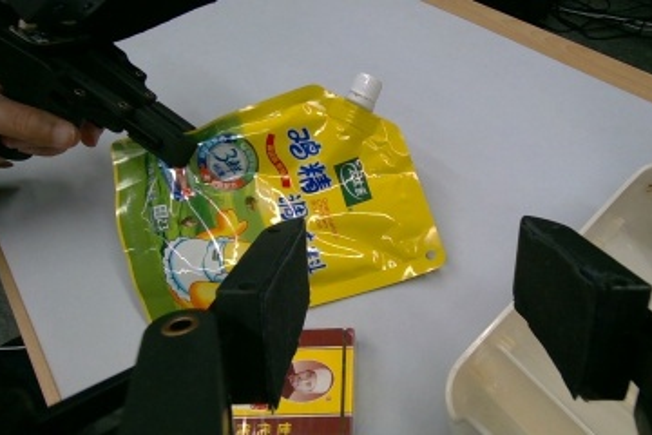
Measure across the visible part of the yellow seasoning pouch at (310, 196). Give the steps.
Physical span ≈ 20.7 cm
Opposite edges: (126, 250), (413, 166)
Span in the image = sqrt((413 - 126)^2 + (250 - 166)^2) = 299 px
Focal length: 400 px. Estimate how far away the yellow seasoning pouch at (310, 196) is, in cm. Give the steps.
Depth = focal length * physical span / span in the image = 400 * 20.7 / 299 = 27.7 cm
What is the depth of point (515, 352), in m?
0.234
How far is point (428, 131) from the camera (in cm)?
36.2
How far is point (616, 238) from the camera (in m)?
0.278
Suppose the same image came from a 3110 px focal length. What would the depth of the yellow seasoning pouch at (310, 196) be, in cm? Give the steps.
Depth = focal length * physical span / span in the image = 3110 * 20.7 / 299 = 215.3 cm
